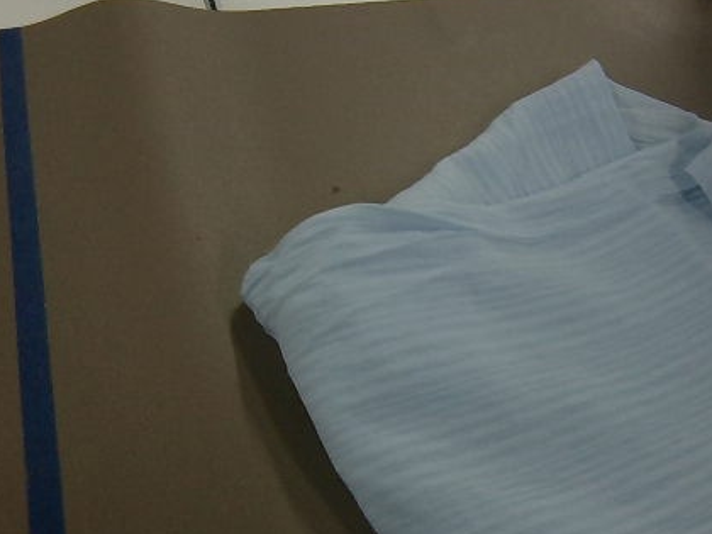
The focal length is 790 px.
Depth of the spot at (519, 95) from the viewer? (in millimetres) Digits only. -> 381
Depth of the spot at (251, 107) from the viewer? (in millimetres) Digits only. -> 357
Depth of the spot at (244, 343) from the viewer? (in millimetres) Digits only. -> 290
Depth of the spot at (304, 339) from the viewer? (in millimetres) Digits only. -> 287
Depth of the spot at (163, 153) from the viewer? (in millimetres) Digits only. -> 337
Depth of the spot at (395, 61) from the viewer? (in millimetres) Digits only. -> 385
